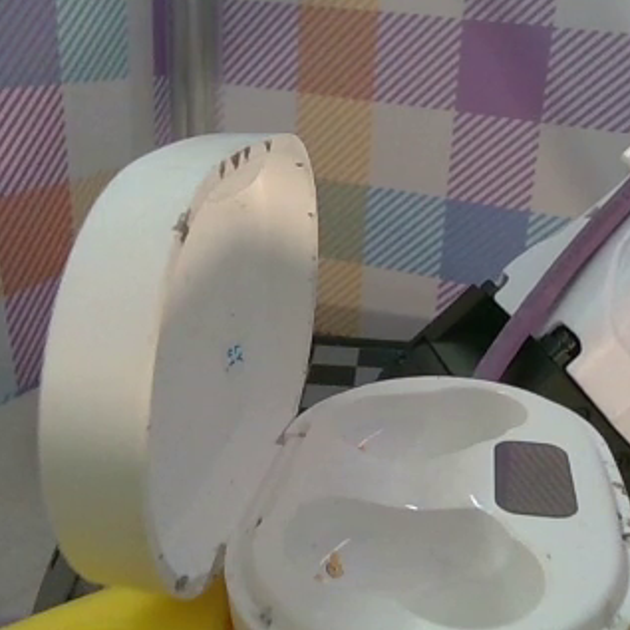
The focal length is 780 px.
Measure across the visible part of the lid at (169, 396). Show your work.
True span: about 3.9 cm
Edges: (141, 588), (209, 136)
Span in the image = sqrt((209 - 141)^2 + (588 - 136)^2) = 457 px
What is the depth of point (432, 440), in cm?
8.7
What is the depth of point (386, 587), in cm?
6.6
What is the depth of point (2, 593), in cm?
45.5
